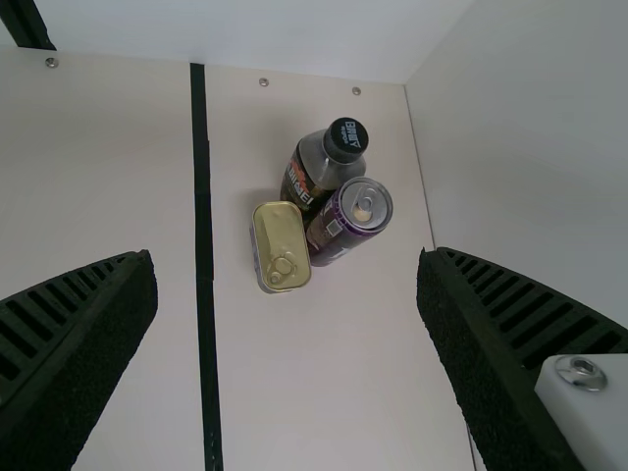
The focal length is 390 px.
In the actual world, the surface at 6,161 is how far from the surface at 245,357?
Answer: 13 in
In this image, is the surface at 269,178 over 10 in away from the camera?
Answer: yep
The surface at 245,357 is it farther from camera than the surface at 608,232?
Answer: yep
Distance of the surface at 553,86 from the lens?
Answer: 14 in
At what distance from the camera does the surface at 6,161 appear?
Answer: 16 in
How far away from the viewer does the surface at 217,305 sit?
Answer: 17 in
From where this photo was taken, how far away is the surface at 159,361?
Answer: 16 in
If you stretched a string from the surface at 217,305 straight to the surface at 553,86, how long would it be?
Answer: 16 in
